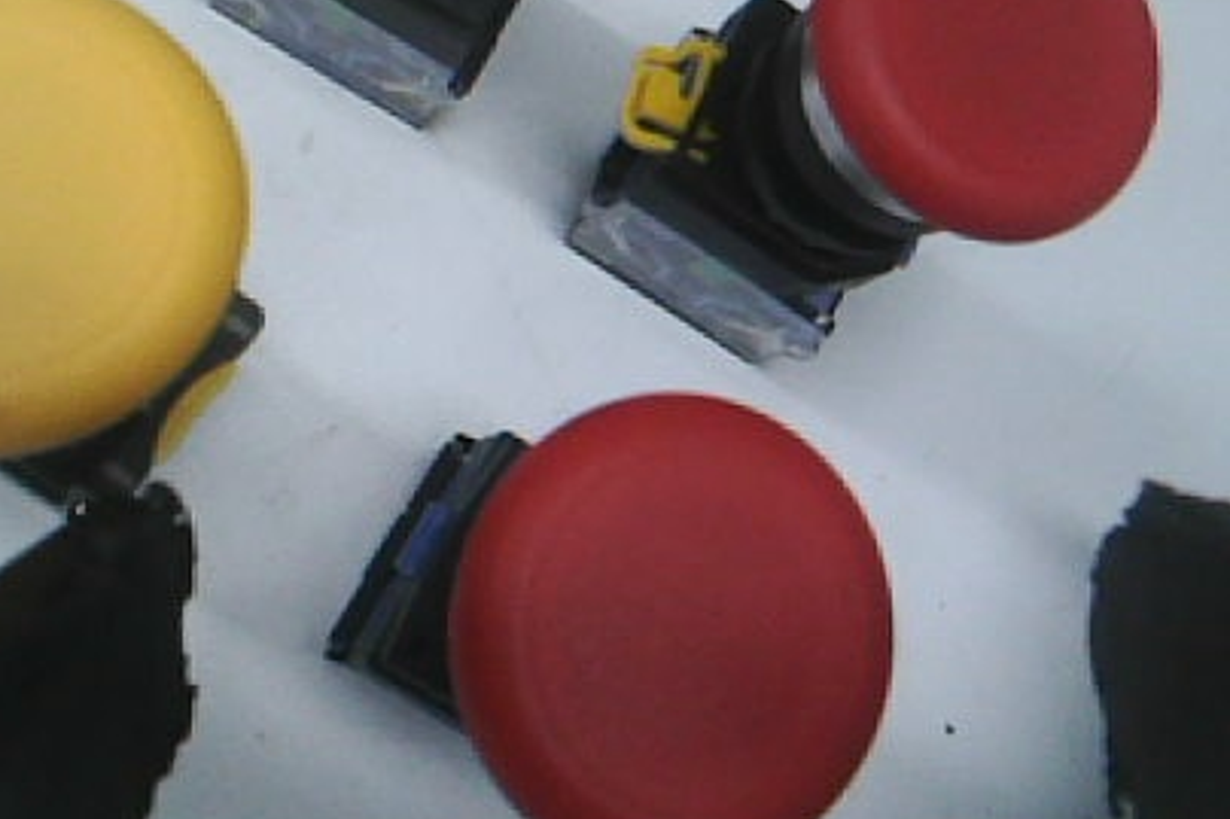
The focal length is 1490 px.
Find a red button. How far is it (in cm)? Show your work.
Location: (671, 607)
Opposite edges: (452, 636), (890, 636)
Apparent span = 890 − 452 = 438 px
Actual span ≈ 3.7 cm
Distance = focal length × actual span / apparent span = 1490 × 3.7 / 438 = 12.6 cm
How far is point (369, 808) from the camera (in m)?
0.18
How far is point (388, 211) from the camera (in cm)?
19.9
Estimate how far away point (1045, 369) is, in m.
0.23
